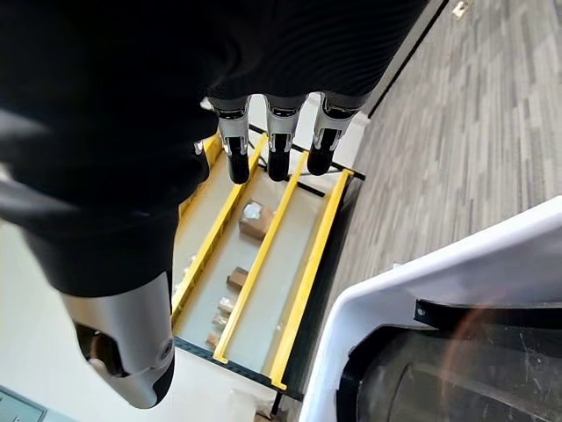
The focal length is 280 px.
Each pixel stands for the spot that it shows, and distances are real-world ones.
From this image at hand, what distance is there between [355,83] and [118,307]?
96mm

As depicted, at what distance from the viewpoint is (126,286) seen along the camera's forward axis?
0.071m

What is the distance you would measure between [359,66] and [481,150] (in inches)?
40.67

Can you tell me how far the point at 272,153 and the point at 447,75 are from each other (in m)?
1.566

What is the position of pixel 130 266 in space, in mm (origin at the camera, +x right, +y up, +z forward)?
(-34, -11, 69)

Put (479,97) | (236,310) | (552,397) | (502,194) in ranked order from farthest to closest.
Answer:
1. (236,310)
2. (479,97)
3. (502,194)
4. (552,397)

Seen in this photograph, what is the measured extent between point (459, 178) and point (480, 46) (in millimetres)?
665

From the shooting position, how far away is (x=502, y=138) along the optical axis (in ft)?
2.618

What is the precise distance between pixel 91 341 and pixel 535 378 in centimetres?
22.9

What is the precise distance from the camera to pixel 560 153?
1.947ft

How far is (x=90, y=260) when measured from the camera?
6.4cm

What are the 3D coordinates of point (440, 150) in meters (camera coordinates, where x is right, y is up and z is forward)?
(0.680, 0.291, 1.099)

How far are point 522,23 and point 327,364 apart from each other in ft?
4.234

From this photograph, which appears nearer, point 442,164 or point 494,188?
point 494,188

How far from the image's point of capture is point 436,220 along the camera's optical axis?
36.83 inches

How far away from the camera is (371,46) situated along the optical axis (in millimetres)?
73

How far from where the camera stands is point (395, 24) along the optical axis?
0.068 meters

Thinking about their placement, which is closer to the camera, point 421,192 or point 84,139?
point 84,139

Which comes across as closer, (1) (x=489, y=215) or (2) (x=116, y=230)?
(2) (x=116, y=230)

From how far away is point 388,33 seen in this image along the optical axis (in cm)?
7.0

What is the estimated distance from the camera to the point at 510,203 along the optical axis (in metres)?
0.676

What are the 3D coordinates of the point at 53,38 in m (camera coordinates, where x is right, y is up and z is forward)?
(-0.032, 0.028, 0.041)

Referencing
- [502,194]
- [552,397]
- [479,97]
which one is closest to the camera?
[552,397]
